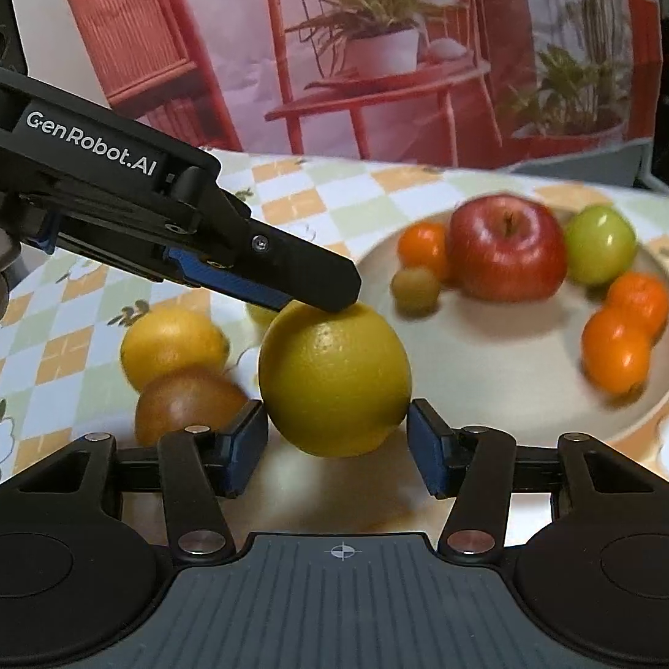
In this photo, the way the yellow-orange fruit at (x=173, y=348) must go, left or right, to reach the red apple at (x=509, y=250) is right.
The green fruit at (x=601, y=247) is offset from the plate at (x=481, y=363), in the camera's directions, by 7.2 cm to the right, 6.3 cm up and 0.6 cm back.
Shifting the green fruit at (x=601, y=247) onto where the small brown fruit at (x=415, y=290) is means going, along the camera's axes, 10.3 cm to the left, 2.4 cm down and 3.6 cm forward.
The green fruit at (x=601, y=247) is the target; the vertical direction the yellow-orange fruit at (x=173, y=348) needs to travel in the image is up.
